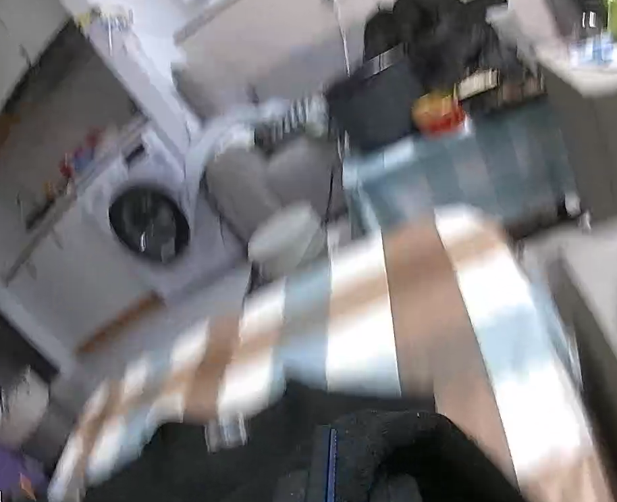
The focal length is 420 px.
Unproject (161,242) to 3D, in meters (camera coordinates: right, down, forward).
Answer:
(-0.881, -0.075, 2.413)

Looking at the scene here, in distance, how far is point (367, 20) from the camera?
7.005ft

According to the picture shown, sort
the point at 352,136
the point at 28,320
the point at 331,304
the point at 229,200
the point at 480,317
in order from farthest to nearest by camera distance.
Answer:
the point at 28,320, the point at 229,200, the point at 352,136, the point at 331,304, the point at 480,317

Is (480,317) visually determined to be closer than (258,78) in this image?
Yes

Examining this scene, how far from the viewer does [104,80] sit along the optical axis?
2409mm

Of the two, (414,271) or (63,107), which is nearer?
(414,271)

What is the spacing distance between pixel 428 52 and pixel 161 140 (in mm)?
1456

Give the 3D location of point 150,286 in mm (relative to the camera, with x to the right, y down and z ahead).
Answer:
(-1111, 208, 2778)

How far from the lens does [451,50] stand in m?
1.183

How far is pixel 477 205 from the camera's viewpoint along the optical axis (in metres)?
1.018

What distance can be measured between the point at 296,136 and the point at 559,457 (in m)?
1.780

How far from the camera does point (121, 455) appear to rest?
0.448 meters

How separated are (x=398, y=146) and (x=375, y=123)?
0.085 meters

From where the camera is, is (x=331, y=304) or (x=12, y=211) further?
(x=12, y=211)

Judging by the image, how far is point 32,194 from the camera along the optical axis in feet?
9.147

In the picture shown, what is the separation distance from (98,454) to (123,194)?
6.720 feet

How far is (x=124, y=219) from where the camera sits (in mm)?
2371

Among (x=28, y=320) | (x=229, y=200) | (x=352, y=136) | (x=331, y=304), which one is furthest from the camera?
(x=28, y=320)

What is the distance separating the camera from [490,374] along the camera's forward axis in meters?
0.254

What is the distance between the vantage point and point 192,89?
206.0cm

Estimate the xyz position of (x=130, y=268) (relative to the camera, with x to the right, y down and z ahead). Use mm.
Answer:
(-1231, 76, 2712)

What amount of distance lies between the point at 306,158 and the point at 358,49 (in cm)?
117.2

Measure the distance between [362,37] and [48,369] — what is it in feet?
10.830
